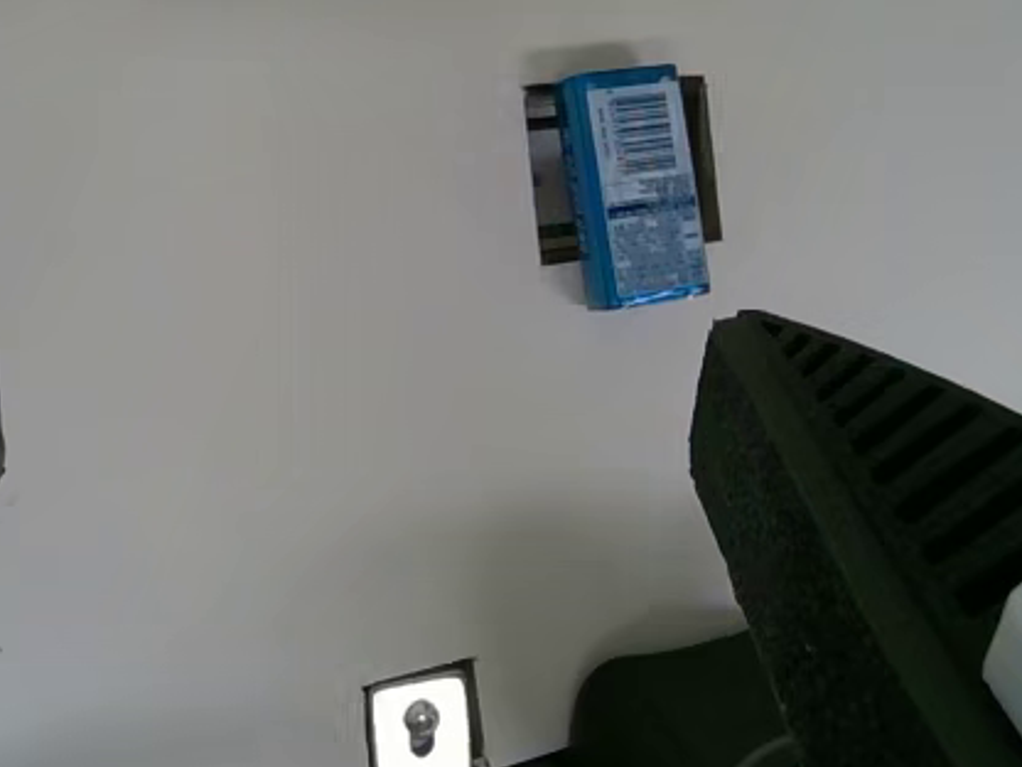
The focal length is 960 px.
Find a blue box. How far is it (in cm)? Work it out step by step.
Position in the image: (622, 121)
Edge pixels: (614, 72), (650, 300)
Size in pixels = √((650 - 614)² + (300 - 72)²) = 231 px
Physical size ≈ 7.4 cm
Distance = focal length · physical size / size in pixels = 960 · 7.4 / 231 = 30.8 cm
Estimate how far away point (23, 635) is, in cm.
27.5
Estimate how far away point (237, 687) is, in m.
0.291
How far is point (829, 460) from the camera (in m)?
0.088
